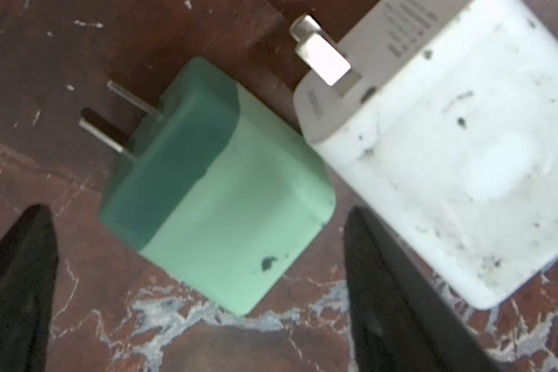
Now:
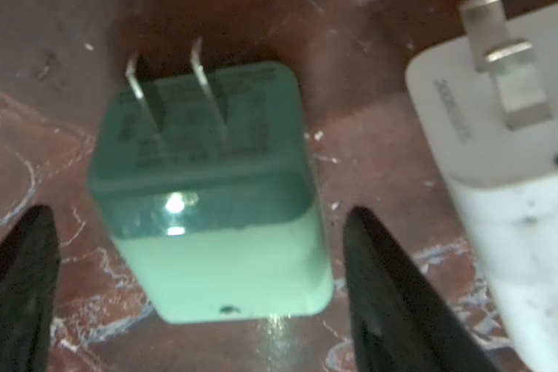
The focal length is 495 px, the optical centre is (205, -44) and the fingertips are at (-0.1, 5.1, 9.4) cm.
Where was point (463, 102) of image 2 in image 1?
[319, 95]
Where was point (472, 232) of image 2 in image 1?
[343, 178]
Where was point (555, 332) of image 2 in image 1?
[456, 251]
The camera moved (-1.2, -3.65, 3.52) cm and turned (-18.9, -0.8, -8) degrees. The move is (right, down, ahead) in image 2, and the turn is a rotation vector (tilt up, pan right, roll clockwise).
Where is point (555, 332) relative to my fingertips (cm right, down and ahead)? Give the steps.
Same point in image 1: (456, 251)
Lens distortion: small
Corrected for the turn = (456, 251) rotated by (18.9, 0.8, 8) degrees = (403, 89)
Disparity in y = 89 - 332 = -243 px
Pixels from centre = 89 - (-44) = 133 px
Depth = (focal length * move down - pixels from centre * move ahead) / disparity = (495 * (-3.65) - 133 * 3.52) / (-243) = (-1806.75 - 468.16) / (-243) = -2274.91 / (-243) = 9.4 cm
Right of the camera ≈ 6.6 cm
Down from the camera ≈ 6.7 cm
From the fingertips = (right, down, depth) - fingertips = (6.6, 6.7, 9.4) - (-0.1, 5.1, 9.4) = (6.7, 1.6, 0.0) cm
Between the fingers? no
